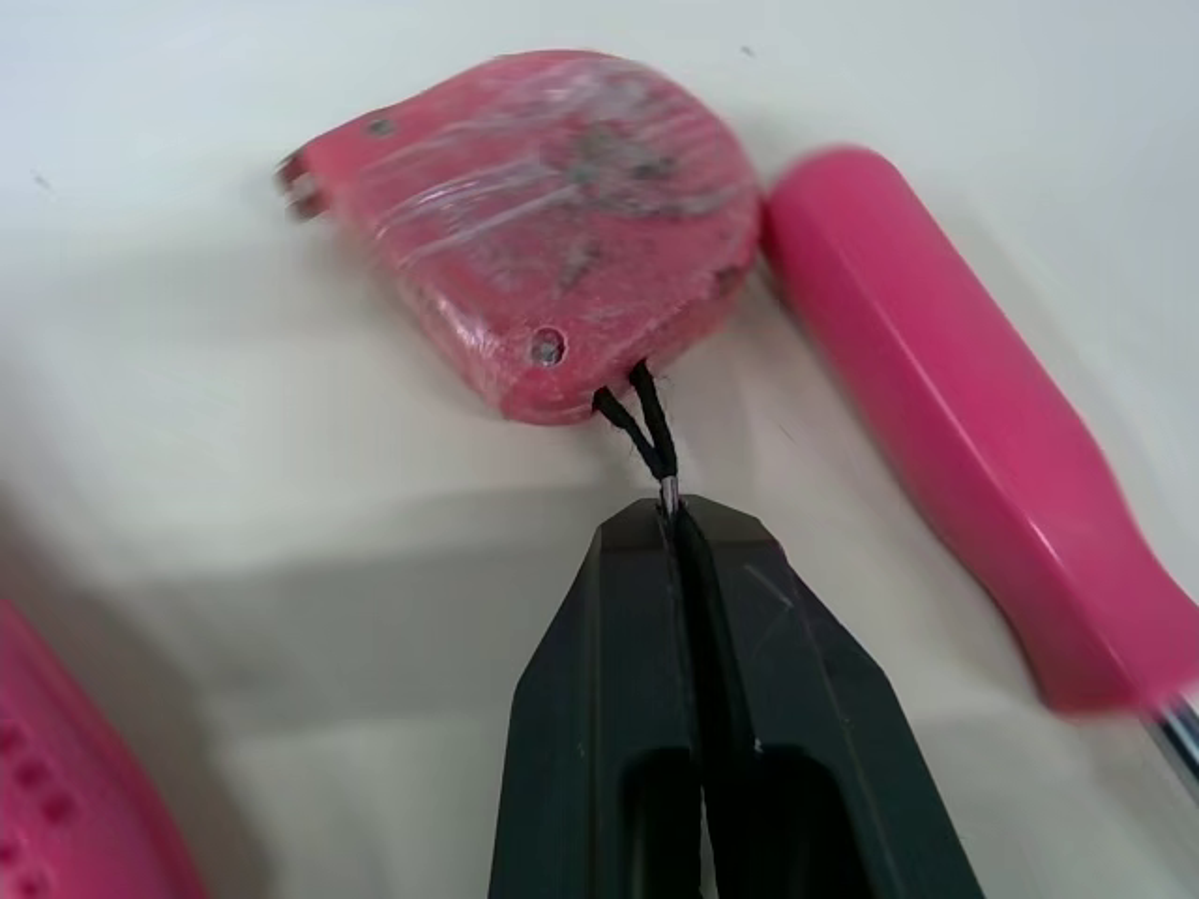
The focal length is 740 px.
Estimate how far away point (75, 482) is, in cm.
10.2
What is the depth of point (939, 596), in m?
0.11
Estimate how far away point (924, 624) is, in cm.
10.4
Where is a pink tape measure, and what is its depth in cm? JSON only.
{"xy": [546, 223], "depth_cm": 10.1}
